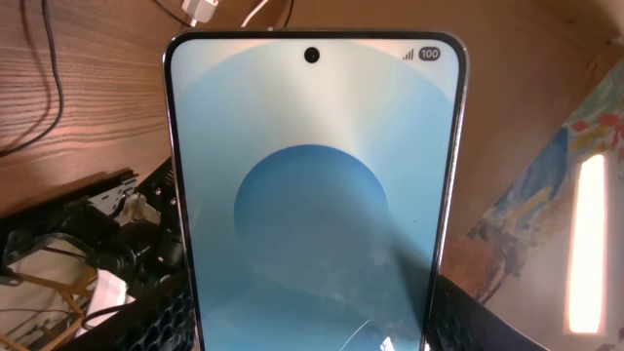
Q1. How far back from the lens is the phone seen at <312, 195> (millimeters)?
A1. 82

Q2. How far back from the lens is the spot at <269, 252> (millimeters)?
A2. 87

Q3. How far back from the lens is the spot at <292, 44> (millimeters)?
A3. 71

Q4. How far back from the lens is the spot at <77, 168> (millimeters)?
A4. 475

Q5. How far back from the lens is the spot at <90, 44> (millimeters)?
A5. 372

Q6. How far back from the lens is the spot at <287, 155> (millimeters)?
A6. 79

